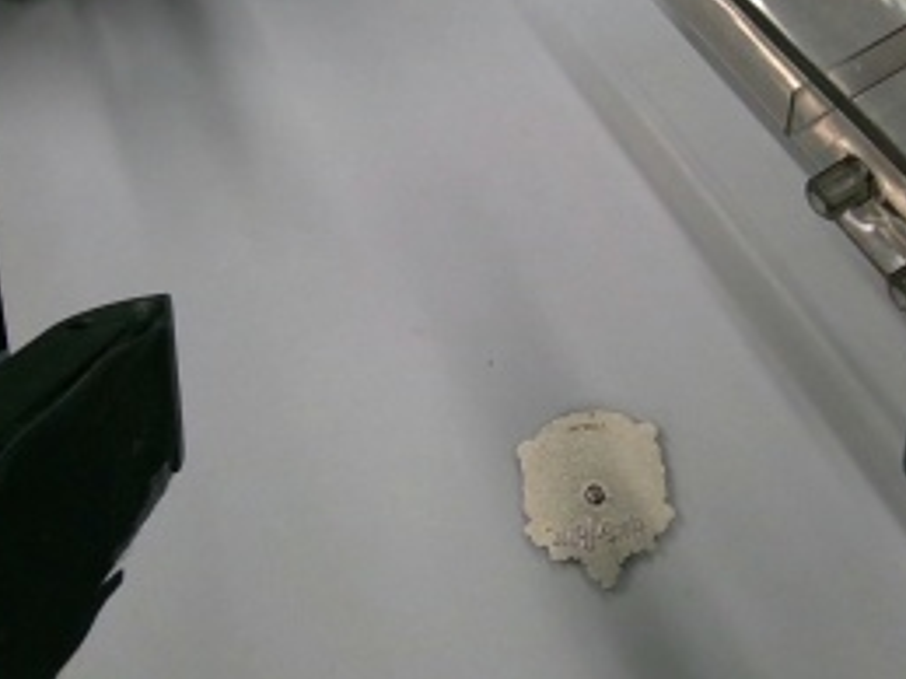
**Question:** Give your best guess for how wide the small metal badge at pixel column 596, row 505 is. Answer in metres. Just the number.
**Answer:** 0.034

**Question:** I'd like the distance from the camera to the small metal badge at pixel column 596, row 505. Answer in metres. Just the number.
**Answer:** 0.178

